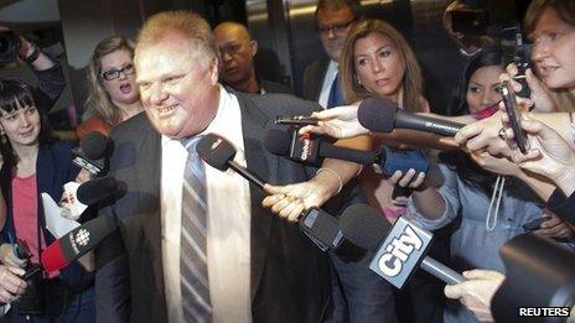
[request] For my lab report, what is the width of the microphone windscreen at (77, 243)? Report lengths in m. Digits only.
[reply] 0.049
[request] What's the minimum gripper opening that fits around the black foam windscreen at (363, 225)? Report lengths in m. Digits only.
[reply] 0.065
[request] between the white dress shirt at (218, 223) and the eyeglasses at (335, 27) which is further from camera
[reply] eyeglasses
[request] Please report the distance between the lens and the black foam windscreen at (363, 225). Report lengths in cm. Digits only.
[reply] 158.9
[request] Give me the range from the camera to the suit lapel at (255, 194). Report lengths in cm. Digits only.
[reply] 189.9
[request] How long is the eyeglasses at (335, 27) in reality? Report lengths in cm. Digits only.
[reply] 11.6
